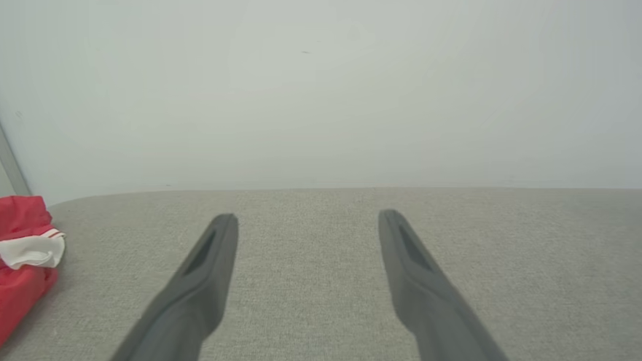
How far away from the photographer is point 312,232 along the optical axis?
0.373m

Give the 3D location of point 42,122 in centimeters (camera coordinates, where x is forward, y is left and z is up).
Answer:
(63.9, 50.0, 10.4)

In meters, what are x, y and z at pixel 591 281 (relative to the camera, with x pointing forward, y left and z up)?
(0.289, -0.228, -0.085)

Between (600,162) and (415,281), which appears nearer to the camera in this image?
(415,281)

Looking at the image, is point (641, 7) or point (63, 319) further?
point (641, 7)

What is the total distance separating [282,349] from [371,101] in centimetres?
45.7

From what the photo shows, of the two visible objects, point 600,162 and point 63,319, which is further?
point 600,162

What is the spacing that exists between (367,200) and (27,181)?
2.226 ft

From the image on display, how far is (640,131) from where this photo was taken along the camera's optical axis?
0.612 m

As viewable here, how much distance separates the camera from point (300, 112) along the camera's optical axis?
618 mm

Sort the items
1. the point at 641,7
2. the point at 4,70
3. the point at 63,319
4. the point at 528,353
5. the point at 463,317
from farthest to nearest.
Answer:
1. the point at 4,70
2. the point at 641,7
3. the point at 63,319
4. the point at 528,353
5. the point at 463,317

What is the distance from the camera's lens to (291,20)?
0.561 m

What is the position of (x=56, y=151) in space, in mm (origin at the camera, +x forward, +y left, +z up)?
(662, 492, 55)

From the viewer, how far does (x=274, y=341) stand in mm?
245

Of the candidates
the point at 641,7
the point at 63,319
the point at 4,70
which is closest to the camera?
the point at 63,319

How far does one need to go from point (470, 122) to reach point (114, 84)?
0.608 meters

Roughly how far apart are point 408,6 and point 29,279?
0.567 meters

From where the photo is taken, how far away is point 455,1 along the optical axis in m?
0.542

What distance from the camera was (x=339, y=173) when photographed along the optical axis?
0.661m

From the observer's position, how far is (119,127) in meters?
0.639

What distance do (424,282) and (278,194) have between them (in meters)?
0.408

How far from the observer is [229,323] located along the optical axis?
0.260 metres

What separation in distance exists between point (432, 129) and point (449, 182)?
4.32 inches
